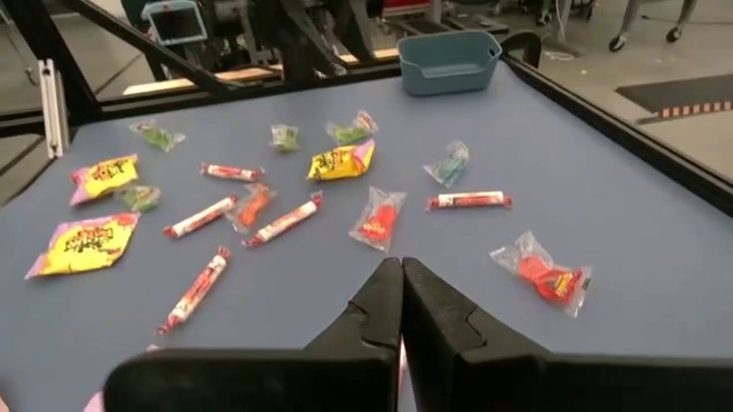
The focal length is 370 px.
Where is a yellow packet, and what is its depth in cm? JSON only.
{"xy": [345, 161], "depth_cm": 41.4}
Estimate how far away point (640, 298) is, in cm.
26.8
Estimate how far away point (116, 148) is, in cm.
53.0
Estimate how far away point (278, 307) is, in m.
0.29
